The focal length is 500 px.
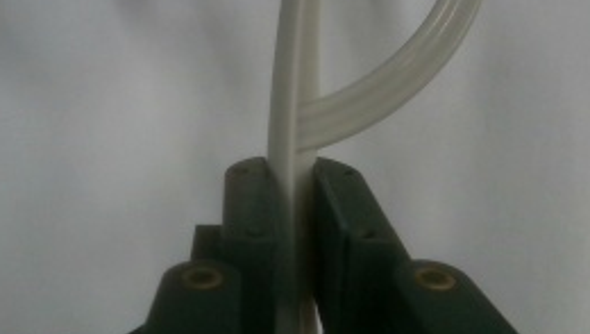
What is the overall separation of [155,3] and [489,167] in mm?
122

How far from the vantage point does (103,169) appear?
14.8 centimetres

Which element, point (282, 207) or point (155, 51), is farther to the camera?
point (155, 51)

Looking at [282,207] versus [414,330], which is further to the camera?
[282,207]

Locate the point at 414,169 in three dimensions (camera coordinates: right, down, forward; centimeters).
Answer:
(3.8, 0.1, 16.5)

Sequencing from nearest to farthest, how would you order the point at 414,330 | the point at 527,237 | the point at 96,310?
the point at 414,330, the point at 96,310, the point at 527,237

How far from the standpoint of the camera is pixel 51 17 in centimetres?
15.1

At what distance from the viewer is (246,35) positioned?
0.530ft

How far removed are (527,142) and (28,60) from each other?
165 millimetres

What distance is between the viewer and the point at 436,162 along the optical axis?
0.166 meters

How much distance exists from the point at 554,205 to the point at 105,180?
0.476 ft

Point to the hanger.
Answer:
[296, 51]

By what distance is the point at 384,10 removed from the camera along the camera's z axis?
17.1 centimetres

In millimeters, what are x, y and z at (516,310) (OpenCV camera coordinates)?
(69, 45, 163)

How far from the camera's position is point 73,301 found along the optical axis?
141mm

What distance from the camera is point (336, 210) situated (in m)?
0.080

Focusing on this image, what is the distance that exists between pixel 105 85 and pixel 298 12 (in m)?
0.084

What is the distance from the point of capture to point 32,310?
13.8cm
